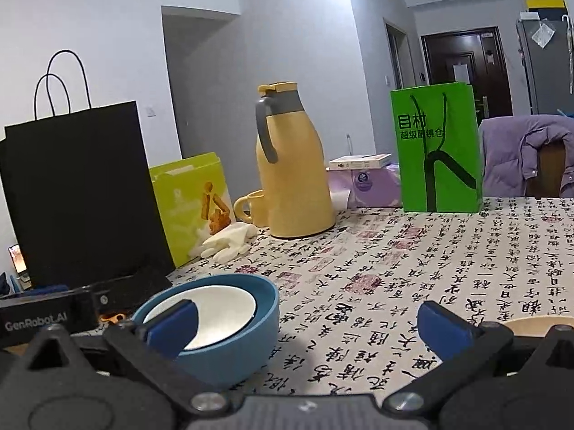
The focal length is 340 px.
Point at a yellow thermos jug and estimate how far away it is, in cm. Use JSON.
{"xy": [289, 149], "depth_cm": 64.9}
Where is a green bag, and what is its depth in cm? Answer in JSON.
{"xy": [434, 118], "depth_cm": 65.3}
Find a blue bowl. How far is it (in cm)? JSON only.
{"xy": [223, 363], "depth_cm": 24.7}
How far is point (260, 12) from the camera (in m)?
3.149
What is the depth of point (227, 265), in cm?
60.6
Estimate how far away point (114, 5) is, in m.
2.134
